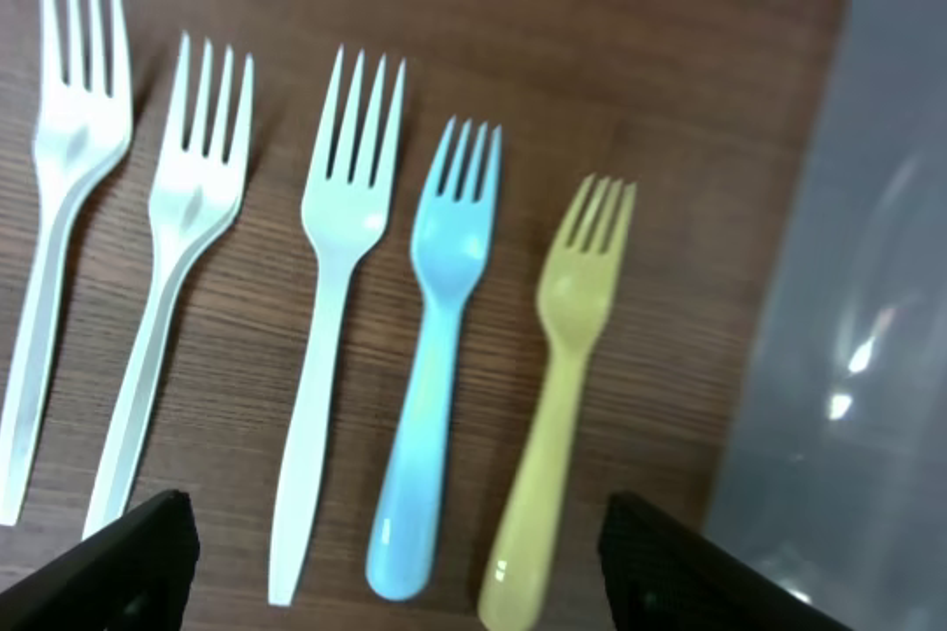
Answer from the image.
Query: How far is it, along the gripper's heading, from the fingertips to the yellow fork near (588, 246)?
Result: about 4.5 in
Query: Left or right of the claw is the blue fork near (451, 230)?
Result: right
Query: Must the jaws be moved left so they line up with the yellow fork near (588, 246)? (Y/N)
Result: N
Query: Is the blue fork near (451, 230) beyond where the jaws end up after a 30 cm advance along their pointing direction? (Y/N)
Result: N
